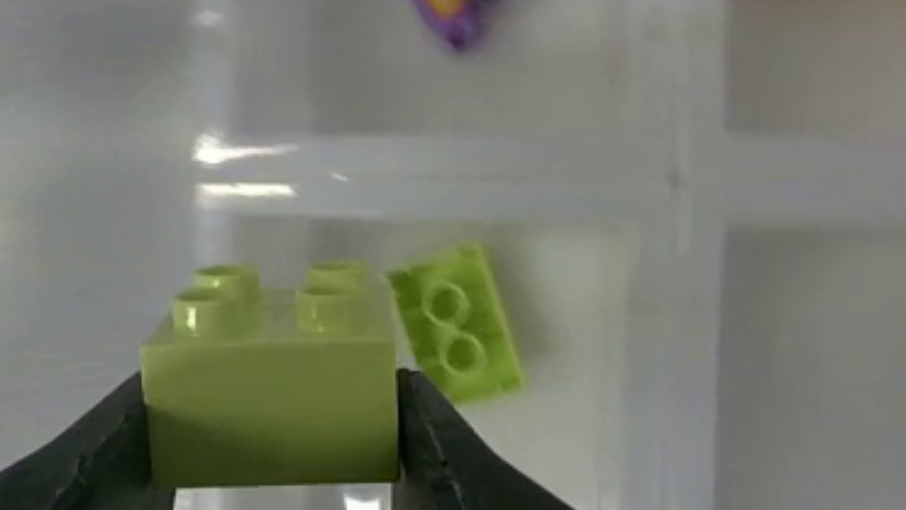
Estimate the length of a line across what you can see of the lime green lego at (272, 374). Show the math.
Actual size ≈ 3.4 cm
Edge pixels: (142, 378), (393, 372)
Apparent size = √((393 - 142)² + (378 - 372)²) = 251 px
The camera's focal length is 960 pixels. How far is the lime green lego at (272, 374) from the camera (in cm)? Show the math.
Distance from the camera = focal length × actual size / apparent size = 960 × 3.4 / 251 = 13.0 cm
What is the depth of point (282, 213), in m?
0.245
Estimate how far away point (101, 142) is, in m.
0.340
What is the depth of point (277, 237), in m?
0.255
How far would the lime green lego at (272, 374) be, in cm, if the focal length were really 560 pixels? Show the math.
Distance from the camera = focal length × actual size / apparent size = 560 × 3.4 / 251 = 7.6 cm
